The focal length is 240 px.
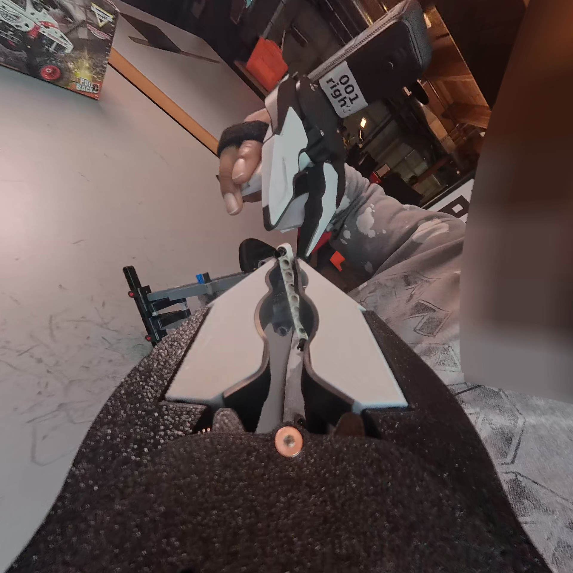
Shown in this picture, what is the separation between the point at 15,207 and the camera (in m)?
0.25

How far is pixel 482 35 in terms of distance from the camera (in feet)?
8.98

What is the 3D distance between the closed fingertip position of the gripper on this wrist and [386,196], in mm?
350

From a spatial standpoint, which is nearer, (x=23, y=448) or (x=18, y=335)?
(x=23, y=448)

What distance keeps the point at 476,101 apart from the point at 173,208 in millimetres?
6781

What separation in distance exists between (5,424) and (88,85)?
526 mm

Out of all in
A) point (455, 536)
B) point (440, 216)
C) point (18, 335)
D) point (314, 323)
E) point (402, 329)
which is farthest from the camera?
point (440, 216)

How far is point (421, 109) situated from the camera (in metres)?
4.95

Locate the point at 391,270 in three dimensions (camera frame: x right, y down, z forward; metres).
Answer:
(0.158, -0.024, 0.361)

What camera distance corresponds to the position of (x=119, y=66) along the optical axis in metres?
0.55

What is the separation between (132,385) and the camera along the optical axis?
67mm

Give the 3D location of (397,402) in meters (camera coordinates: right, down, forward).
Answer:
(0.029, 0.031, 0.064)

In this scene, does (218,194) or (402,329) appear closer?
(402,329)

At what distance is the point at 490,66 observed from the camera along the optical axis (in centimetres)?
287.6

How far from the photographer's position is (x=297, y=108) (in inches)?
7.34

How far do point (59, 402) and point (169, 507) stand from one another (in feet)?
0.74

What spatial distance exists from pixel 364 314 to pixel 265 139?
145 millimetres

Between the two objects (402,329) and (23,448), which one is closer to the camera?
(23,448)

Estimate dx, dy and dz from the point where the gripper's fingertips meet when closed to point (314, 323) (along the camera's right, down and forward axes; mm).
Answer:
(10, 28, -63)

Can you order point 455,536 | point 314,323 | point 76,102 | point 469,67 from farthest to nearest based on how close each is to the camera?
1. point 469,67
2. point 76,102
3. point 314,323
4. point 455,536

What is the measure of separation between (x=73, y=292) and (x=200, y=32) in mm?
4401

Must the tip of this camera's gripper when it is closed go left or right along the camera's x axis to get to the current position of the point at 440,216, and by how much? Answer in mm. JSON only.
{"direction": "right", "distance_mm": 244}

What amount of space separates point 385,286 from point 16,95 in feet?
1.89

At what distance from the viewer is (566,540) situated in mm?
150

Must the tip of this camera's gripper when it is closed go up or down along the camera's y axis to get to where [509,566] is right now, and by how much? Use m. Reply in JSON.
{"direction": "down", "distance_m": 0.058}

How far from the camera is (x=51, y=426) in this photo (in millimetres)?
181

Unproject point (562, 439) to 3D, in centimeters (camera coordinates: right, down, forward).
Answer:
(19.8, 11.0, 17.2)
